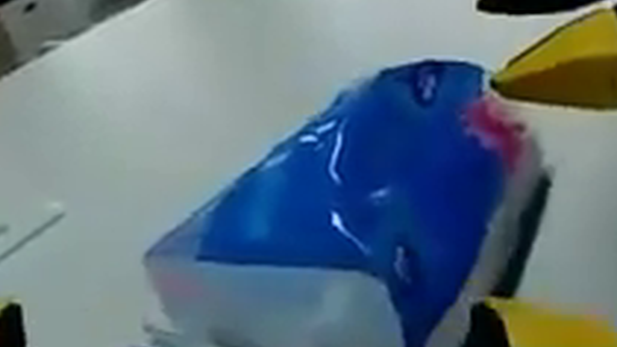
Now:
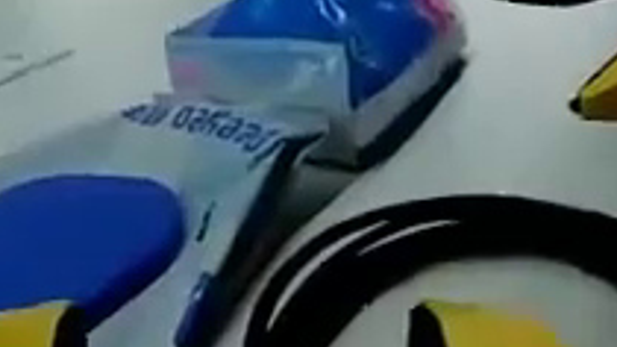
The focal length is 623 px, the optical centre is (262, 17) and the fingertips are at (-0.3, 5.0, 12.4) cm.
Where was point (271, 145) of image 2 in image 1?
out of view
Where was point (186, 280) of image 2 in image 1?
out of view
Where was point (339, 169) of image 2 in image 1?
out of view
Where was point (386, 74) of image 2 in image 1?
[450, 283]
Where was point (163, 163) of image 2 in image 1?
out of view
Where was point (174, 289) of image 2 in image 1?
out of view
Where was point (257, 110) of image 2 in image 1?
out of view
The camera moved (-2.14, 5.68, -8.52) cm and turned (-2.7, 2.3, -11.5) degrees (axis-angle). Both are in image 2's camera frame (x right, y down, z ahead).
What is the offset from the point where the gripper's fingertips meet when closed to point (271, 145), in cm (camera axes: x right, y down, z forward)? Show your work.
Same point in image 1: out of view, so can't triangulate
Depth: about 22.2 cm
Right of the camera = (x - centre x) * depth / focal length = (271 - 262) * 22.2 / 623 = 0.3 cm
Down from the camera = (y - centre y) * depth / focal length = (145 - 17) * 22.2 / 623 = 4.6 cm
From the fingertips = (right, down, depth) - fingertips = (0.3, 4.6, 22.2) - (-0.3, 5.0, 12.4) = (0.6, -0.4, 9.8) cm
Between the fingers? no
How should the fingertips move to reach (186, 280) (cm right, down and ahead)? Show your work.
Same point in image 1: out of view, so can't triangulate
Depth: about 17.5 cm
Right of the camera: about -2.3 cm
Down from the camera: about 7.9 cm
From the fingertips = (right, down, depth) - fingertips = (-2.3, 7.9, 17.5) - (-0.3, 5.0, 12.4) = (-2.0, 2.9, 5.1) cm
Between the fingers? no
